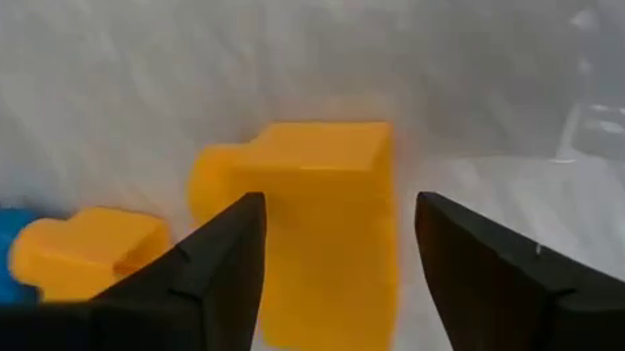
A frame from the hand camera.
**Question:** I need to line up with the loose yellow block at (x=327, y=238). How far sideways (centimetres)?
**Answer:** Left by 0.3 cm.

